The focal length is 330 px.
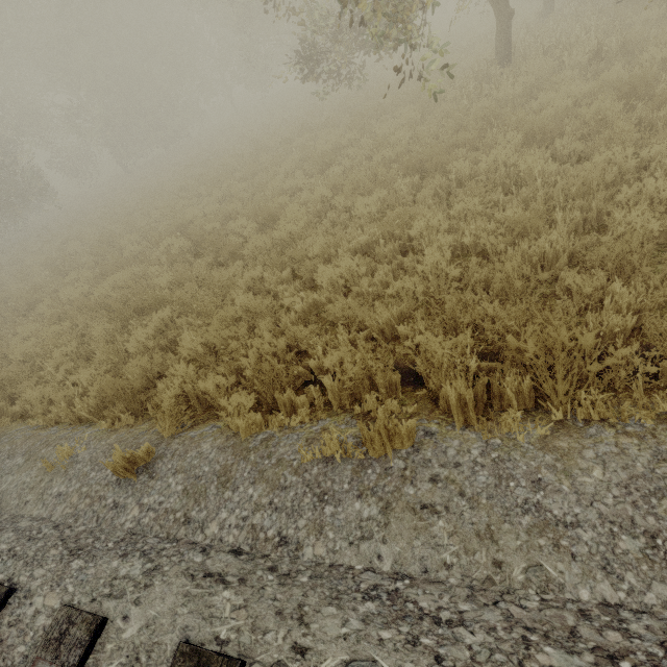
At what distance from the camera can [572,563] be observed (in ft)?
6.09

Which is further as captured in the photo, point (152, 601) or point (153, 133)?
point (153, 133)

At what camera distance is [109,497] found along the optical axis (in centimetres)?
345

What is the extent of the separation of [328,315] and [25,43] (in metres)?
34.7

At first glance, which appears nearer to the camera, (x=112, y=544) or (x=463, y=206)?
(x=112, y=544)

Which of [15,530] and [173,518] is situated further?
[15,530]

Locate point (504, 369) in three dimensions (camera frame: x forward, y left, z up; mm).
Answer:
(2992, -1538, -323)

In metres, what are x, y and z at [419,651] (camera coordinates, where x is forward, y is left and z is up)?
(1.73, -0.45, -1.65)

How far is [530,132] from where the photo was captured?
21.1ft

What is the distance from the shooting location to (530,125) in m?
6.20

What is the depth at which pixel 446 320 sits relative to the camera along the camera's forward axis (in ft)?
12.3

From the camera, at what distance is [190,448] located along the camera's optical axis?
3.57 m

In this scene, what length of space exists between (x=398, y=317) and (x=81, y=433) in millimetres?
4715

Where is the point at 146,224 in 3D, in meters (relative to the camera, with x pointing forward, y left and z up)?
(13.34, 7.49, 4.36)

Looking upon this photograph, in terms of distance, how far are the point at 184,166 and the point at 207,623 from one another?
22.1 m

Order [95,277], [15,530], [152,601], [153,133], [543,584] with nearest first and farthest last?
[543,584] < [152,601] < [15,530] < [95,277] < [153,133]

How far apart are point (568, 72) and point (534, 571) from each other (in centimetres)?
1040

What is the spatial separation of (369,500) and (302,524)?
21.5 inches

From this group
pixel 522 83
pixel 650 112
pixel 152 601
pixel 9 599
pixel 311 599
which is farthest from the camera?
pixel 522 83

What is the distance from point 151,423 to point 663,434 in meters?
5.23

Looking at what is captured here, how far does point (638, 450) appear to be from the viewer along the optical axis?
216cm

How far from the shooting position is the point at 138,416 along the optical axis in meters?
4.95

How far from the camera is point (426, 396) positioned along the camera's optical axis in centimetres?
352
